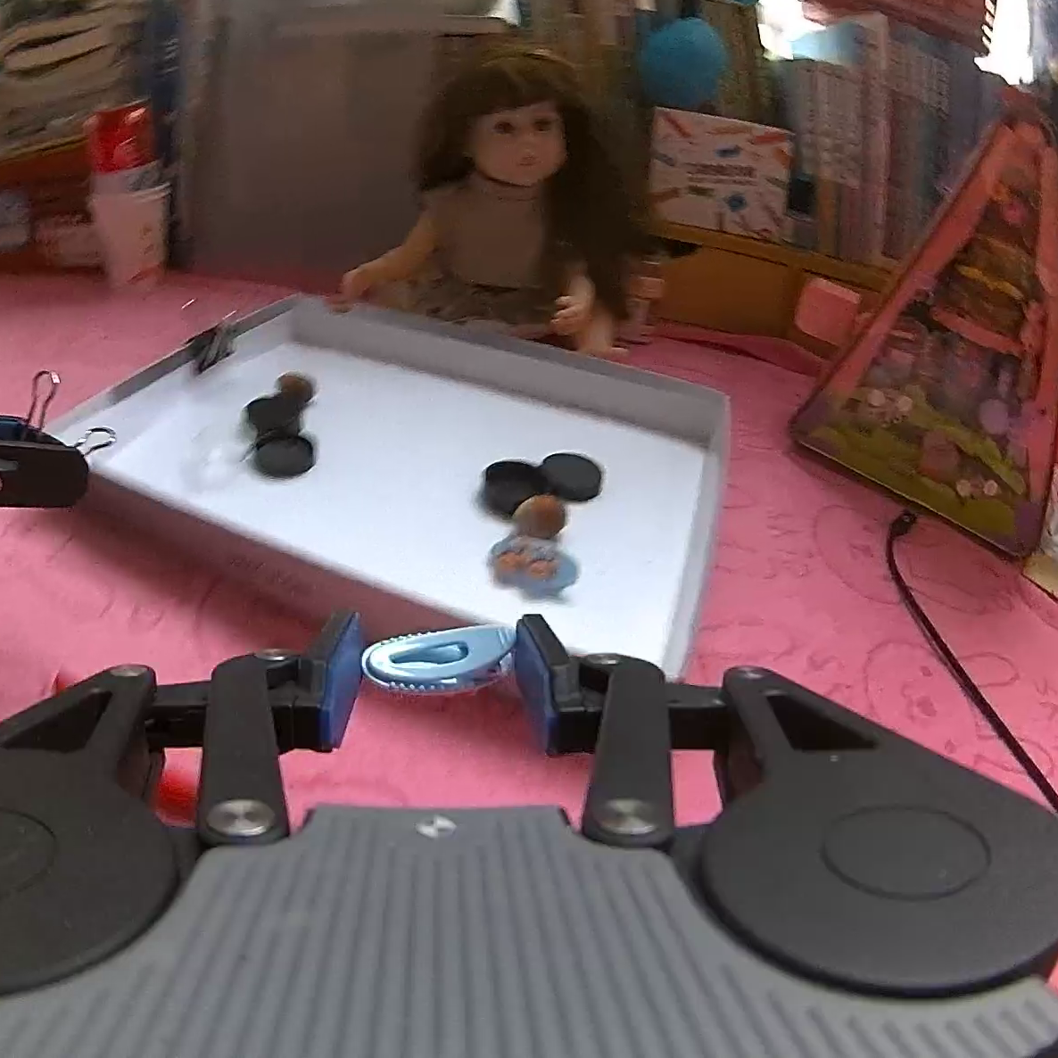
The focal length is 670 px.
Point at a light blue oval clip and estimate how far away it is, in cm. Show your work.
Position in the image: (467, 657)
Endpoints: (435, 632), (444, 693)
Apparent size = √((444 - 435)² + (693 - 632)²) = 62 px
Real size ≈ 1.4 cm
Depth = focal length · real size / apparent size = 670 · 1.4 / 62 = 15.1 cm
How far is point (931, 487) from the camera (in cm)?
31.9
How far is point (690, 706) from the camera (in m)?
0.085
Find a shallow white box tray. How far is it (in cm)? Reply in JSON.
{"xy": [388, 532], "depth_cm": 29.8}
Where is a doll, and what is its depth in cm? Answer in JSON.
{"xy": [522, 238], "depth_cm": 46.0}
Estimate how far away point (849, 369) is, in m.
0.337
